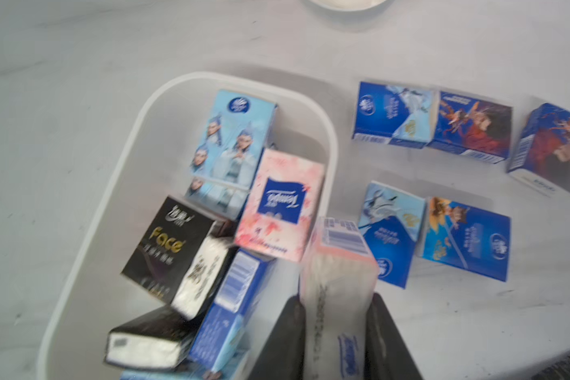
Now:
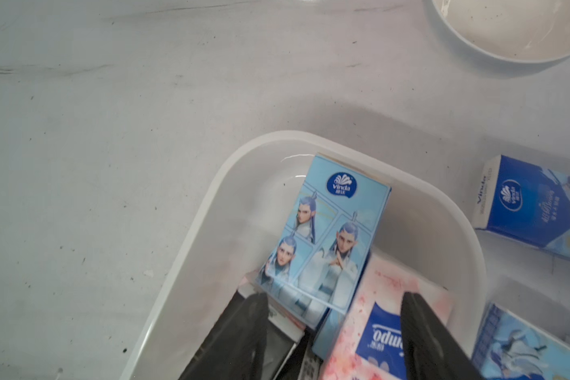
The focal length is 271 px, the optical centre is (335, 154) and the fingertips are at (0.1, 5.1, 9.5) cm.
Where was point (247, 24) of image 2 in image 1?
[166, 17]
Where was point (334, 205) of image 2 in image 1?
[234, 119]
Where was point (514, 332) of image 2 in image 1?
[376, 192]
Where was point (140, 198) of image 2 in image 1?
[83, 163]
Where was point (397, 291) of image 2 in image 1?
[282, 167]
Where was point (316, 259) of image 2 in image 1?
[223, 156]
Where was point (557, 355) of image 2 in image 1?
[404, 201]
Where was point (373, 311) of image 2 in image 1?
[267, 182]
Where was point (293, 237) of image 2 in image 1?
[205, 145]
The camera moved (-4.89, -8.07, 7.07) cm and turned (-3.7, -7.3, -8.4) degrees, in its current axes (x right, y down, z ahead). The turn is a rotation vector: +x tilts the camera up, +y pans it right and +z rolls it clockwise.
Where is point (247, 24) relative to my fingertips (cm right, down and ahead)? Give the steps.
Match in image 1: (166, 17)
Lens distortion: small, but non-square pixels can throw off triangulation
Estimated depth ≈ 26.1 cm
Right of the camera ≈ -8.5 cm
Down from the camera ≈ -11.6 cm
Offset = (right, down, depth) − fingertips = (-8.5, -11.6, 26.1) − (0.1, 5.1, 9.5) = (-8.6, -16.7, 16.6) cm
Between the fingers? no
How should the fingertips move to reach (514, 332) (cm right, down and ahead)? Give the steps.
Match in image 1: (376, 192)
Lens distortion: small
Corrected for the turn = (376, 192) rotated by (3.7, 7.3, 8.4) degrees = (407, 183)
Disparity in y = 183 − 332 = -149 px
Pixels from centre = 183 − 154 = 29 px
Depth = (focal length × move down − pixels from centre × move ahead) / disparity = (271 × (-8.07) − 29 × 7.07) / (-149) = (-2186.97 − 205.03) / (-149) = -2392 / (-149) = 16.1 cm
Right of the camera ≈ 10.7 cm
Down from the camera ≈ 9.9 cm
Offset = (right, down, depth) − fingertips = (10.7, 9.9, 16.1) − (0.1, 5.1, 9.5) = (10.6, 4.8, 6.6) cm
Between the fingers? no
